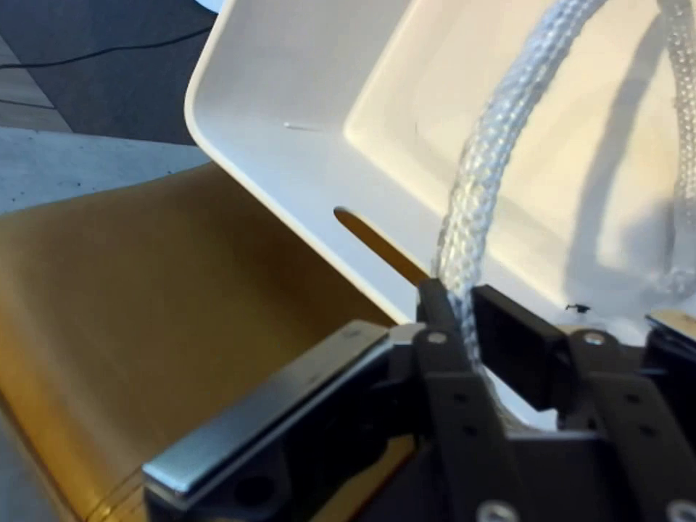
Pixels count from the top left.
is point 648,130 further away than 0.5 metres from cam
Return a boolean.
False
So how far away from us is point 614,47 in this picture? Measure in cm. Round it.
32
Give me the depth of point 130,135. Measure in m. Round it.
1.63
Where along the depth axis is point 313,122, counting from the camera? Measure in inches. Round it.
16
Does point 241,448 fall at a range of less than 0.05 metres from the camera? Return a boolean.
False
